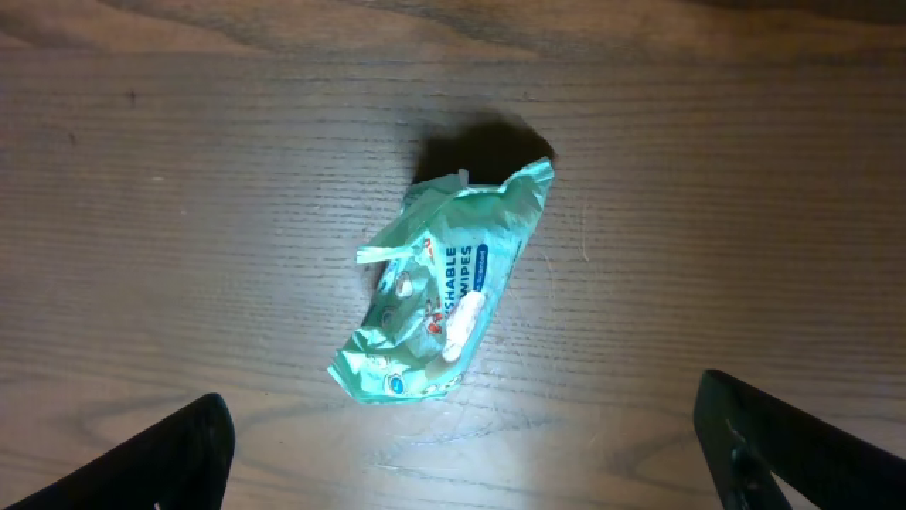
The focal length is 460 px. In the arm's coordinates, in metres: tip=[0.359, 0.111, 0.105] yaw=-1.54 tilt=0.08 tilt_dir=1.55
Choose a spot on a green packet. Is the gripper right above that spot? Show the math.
Green packet: at (455, 240)
Going straight down, the gripper lands at: (466, 270)
Offset right in the image ≈ -0.004 m
Offset up in the image ≈ 0.011 m
Image right, in the arm's axes = (cos(yaw), sin(yaw)) = (cos(-1.54), sin(-1.54)) = (0.031, -1.000)
Image up, in the arm's axes = (-sin(yaw), cos(yaw)) = (1.000, 0.031)
Move = offset right × image right + offset up × image up = -0.004 × (0.031, -1.000) + 0.011 × (1.000, 0.031) = (0.011, 0.004) m
Target = tip + move = (0.359, 0.111) + (0.011, 0.004) = (0.370, 0.115) m
Distance to move = √(0.011² + 0.004²) = 0.012 m
Lined up (within 0.02 m)? 0.012 < 0.02, so yes
